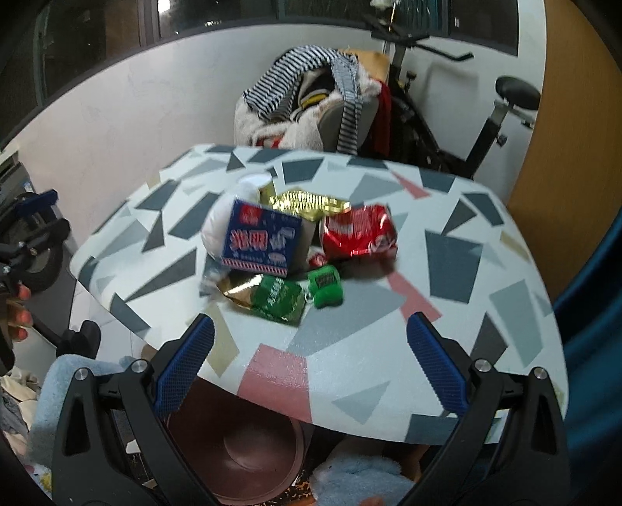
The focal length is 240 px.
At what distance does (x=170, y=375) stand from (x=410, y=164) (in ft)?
4.140

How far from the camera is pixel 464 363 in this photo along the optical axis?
0.220 ft

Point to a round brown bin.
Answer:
(249,452)

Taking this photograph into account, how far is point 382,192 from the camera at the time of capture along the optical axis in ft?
1.536

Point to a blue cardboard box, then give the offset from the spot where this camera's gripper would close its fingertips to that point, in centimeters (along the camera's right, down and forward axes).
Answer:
[262, 243], offset (-5.8, -4.3, 14.8)

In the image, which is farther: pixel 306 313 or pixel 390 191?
pixel 390 191

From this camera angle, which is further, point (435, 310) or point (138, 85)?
point (138, 85)

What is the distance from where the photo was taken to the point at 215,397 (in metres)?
0.422

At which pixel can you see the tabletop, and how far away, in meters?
(350, 350), 0.244 meters

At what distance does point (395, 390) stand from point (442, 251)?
23.3 centimetres

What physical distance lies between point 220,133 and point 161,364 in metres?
1.282

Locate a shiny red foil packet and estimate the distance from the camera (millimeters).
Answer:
[360,232], 321 millimeters

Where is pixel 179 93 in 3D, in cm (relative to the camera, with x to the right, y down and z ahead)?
(-63.7, -74.7, 84.0)

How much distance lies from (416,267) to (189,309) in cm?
32.3

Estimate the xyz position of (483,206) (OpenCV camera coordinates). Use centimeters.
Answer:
(39.2, -9.8, 43.9)

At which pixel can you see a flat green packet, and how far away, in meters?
(278, 298), 0.276 meters

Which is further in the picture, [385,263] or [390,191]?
[390,191]

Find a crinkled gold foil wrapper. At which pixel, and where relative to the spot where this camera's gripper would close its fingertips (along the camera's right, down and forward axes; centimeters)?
(307, 202), offset (-0.7, -10.6, 22.6)

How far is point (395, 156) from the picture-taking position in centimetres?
106.0

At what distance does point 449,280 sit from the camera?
0.302m

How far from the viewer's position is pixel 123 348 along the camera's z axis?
2.249 feet

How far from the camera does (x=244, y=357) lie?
0.241m

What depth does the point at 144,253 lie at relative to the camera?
363 mm
